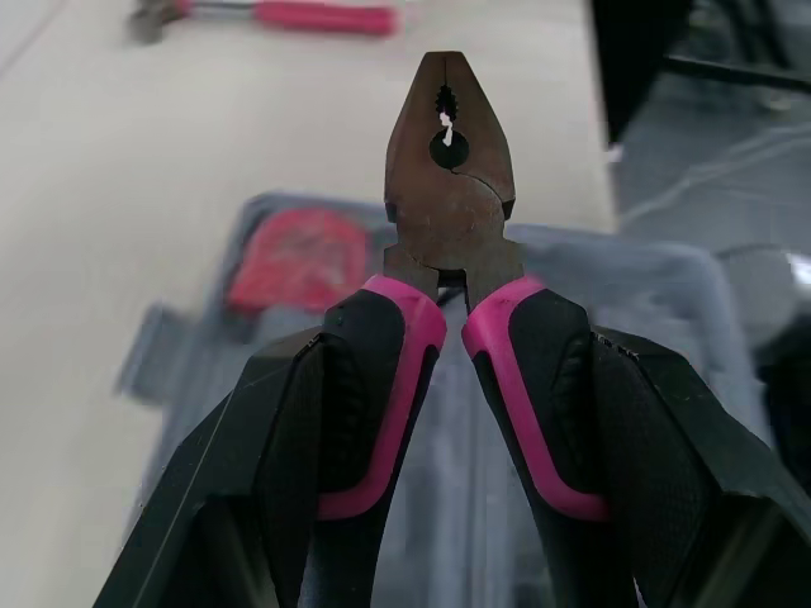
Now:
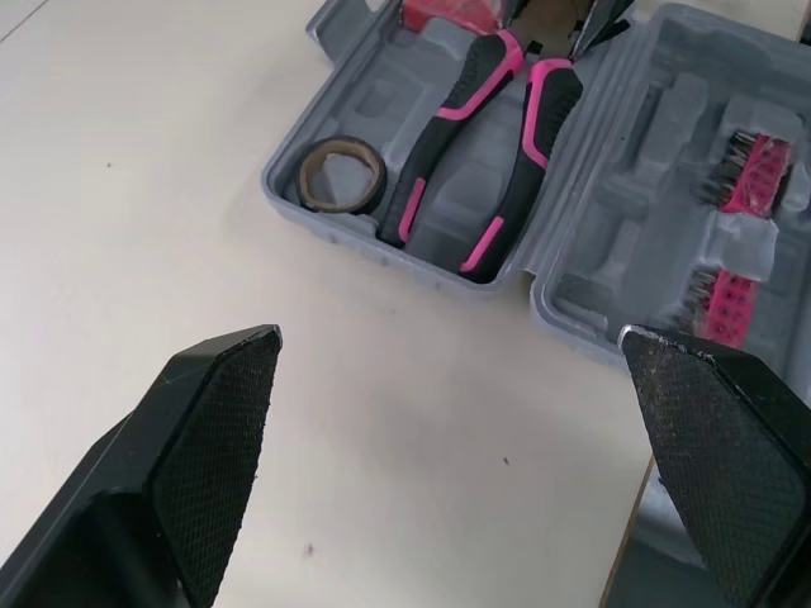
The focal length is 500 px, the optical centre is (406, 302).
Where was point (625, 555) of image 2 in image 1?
out of view
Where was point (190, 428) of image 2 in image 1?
on the gripper
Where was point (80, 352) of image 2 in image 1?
out of view
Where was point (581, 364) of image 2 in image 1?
out of view
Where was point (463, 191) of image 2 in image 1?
hidden
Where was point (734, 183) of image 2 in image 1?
hidden
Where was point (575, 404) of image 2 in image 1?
out of view
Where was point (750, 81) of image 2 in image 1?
[601, 284]
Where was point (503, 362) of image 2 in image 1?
out of view
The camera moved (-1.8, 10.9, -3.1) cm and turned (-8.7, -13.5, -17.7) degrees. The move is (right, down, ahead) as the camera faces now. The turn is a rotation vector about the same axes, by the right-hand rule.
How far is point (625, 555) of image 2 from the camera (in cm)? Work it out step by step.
Same point in image 1: out of view, so can't triangulate
Depth ≈ 18.3 cm
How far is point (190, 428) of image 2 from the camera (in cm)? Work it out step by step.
Same point in image 1: it moves with the camera, so can't triangulate
Depth ≈ 6.4 cm
